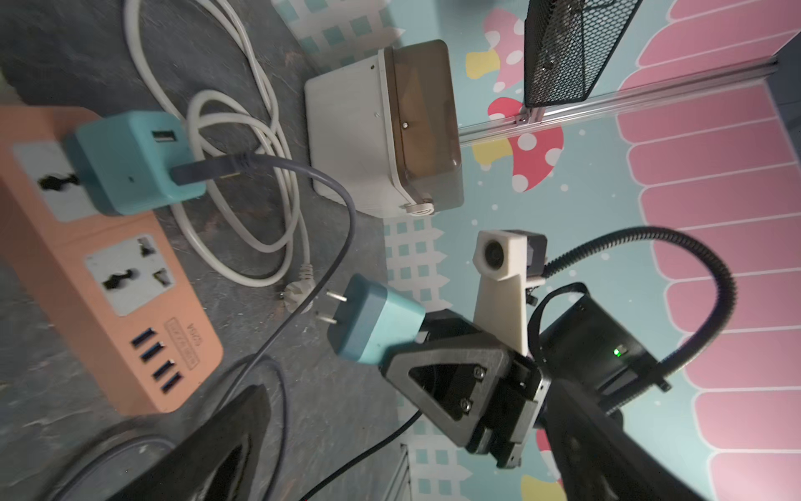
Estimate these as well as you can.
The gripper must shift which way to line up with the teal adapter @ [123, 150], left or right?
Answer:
Left.
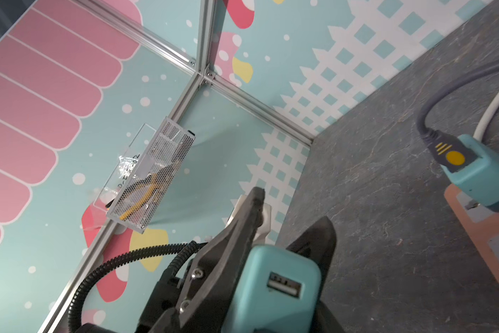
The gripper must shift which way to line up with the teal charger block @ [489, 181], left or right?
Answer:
Right.
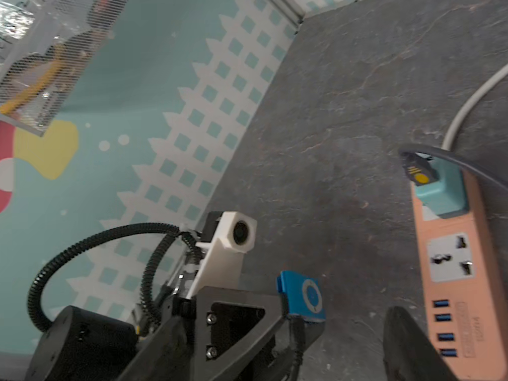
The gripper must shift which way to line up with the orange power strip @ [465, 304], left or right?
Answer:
Right.
